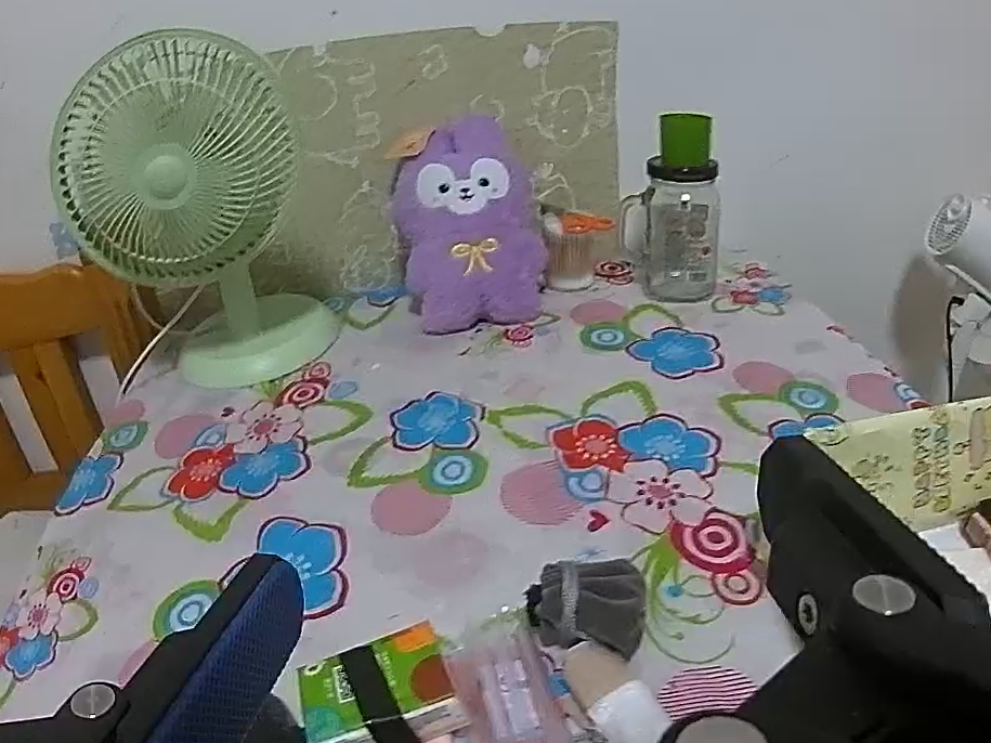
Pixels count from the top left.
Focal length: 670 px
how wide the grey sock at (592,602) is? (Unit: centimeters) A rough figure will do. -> 6cm
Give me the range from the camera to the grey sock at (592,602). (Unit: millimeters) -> 299mm
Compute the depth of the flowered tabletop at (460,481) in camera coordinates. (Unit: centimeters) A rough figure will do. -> 44cm
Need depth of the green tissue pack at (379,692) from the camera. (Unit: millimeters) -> 259mm
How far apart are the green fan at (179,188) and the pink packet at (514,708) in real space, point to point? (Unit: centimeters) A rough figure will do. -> 42cm
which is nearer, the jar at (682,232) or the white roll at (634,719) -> The white roll
